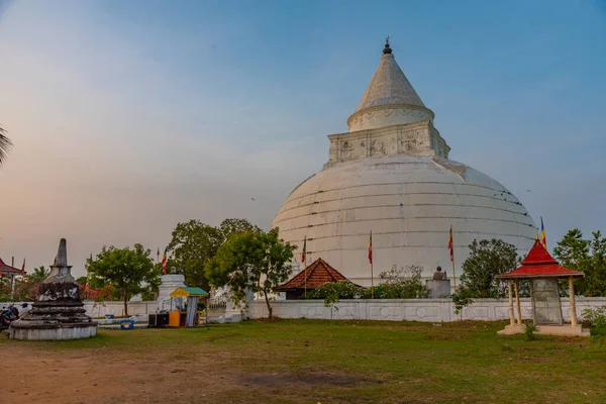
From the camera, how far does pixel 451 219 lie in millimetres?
34062

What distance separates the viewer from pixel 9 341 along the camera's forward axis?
15375mm

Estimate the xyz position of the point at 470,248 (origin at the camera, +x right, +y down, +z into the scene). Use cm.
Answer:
(1115, 313, 3186)

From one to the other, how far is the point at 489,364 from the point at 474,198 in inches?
1051

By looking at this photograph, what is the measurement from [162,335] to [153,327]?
5.38m

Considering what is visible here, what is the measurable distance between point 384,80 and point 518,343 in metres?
36.4

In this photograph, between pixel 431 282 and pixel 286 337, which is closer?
pixel 286 337

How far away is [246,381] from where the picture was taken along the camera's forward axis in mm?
8789

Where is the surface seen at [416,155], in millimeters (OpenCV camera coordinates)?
(9921, -4101, 41719)

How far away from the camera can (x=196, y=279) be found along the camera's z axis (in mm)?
49438

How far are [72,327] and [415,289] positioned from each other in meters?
17.9

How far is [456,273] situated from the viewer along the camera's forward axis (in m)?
32.4

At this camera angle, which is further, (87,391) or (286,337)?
(286,337)

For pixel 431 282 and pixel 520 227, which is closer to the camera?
pixel 431 282

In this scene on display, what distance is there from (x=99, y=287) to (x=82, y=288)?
26355 mm

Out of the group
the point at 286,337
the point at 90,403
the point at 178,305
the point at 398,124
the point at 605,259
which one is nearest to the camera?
the point at 90,403

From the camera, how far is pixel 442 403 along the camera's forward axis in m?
7.05

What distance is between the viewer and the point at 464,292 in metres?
23.5

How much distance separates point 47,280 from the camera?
17.5 m

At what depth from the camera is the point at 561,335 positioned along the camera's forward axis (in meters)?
16.3

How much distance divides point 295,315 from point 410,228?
11084 millimetres

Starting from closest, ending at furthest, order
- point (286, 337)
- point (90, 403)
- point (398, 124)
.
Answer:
point (90, 403), point (286, 337), point (398, 124)

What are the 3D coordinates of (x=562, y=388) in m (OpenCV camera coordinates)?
(4.39, 3.16, 8.09)
